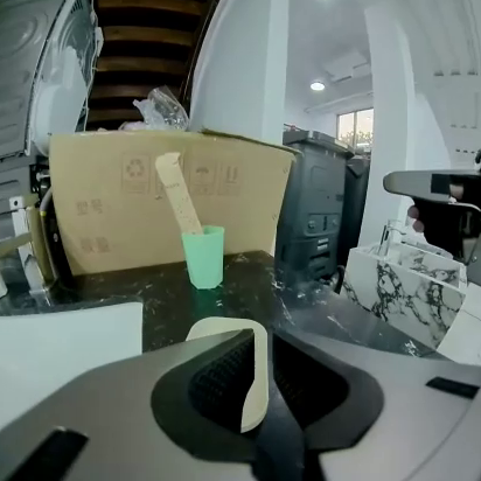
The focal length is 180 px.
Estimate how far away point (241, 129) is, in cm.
71.8
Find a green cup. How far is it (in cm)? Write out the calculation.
Location: (204, 250)
Endpoints: (186, 257), (222, 257)
Size in the image = 222 - 186 = 36 px
Actual size ≈ 5.6 cm
Depth = focal length · actual size / size in the image = 180 · 5.6 / 36 = 28.0 cm
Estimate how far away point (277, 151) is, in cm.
37.5
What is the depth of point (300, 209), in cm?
90.7
